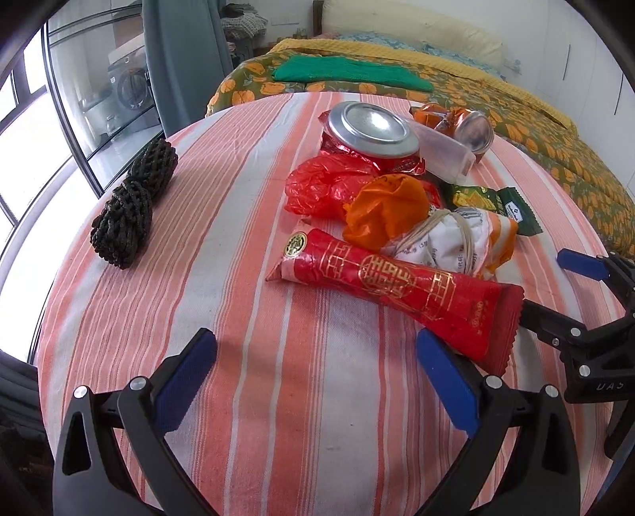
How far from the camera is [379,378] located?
100 millimetres

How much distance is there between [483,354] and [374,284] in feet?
0.190

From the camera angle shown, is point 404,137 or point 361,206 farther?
point 404,137

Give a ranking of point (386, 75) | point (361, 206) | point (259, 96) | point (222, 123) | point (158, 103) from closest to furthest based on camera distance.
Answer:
point (361, 206) < point (222, 123) < point (259, 96) < point (386, 75) < point (158, 103)

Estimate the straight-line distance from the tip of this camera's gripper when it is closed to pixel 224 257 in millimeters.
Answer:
69

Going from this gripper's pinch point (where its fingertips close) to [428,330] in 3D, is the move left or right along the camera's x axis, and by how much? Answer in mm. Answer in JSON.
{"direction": "right", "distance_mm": 49}

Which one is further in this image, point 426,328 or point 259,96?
point 259,96

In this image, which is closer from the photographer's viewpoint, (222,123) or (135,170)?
(135,170)

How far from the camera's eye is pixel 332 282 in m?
0.107

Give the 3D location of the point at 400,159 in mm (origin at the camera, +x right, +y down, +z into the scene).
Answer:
(54, -69, 141)

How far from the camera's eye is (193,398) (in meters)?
0.077

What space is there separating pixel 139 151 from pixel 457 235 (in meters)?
1.903

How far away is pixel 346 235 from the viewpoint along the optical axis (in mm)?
117

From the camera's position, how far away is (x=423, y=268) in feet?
0.319

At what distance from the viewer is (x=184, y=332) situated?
0.364 ft

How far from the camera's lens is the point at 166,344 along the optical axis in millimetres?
106

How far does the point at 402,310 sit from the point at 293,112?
11.42 inches

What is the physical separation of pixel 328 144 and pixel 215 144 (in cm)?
13.4

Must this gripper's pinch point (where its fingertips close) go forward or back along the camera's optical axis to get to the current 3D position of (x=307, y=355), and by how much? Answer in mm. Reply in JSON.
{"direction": "back", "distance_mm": 23}

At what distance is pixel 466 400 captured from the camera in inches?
2.38

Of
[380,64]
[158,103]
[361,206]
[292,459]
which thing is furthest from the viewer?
[158,103]

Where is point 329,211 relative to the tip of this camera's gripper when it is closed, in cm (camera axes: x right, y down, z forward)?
(0.7, -6.7, 1.1)

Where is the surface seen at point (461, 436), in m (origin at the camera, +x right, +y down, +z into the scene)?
(0.068, 0.081, 0.079)

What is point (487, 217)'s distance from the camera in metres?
0.101

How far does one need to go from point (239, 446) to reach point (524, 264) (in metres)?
0.215

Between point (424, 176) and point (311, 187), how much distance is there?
8.3cm

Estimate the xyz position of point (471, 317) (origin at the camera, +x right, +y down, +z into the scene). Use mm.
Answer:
(63, 21, 84)
